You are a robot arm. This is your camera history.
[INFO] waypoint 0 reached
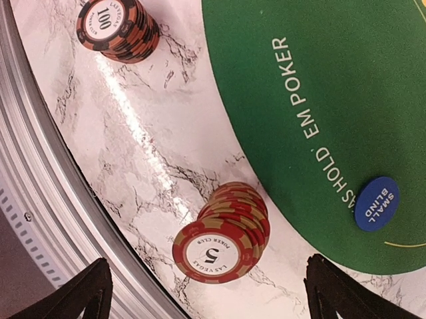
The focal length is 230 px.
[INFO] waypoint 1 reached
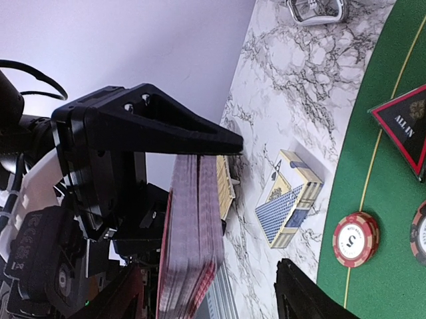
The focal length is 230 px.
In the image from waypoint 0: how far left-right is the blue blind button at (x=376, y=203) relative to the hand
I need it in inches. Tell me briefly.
Probably 5 inches right.

